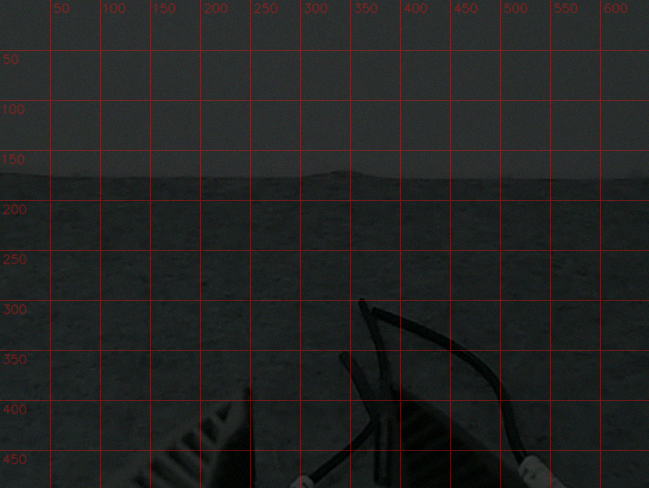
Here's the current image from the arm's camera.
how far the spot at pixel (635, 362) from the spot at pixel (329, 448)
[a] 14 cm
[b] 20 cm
a
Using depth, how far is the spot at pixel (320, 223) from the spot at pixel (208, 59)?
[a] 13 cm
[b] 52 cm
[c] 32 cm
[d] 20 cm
a
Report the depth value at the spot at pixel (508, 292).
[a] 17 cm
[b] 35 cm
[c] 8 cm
b
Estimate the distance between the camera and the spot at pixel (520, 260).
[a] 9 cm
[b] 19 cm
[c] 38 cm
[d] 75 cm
c
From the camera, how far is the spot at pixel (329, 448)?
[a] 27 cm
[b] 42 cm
a
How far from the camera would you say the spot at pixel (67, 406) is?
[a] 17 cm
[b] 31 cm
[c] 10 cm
b
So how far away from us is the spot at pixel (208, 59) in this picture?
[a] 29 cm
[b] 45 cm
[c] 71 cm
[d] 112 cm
b
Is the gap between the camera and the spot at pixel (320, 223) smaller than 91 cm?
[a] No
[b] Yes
b
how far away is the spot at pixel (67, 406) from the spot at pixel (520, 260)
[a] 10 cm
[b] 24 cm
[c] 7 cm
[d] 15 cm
b
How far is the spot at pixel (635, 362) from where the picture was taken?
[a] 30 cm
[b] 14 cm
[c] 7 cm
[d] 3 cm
a
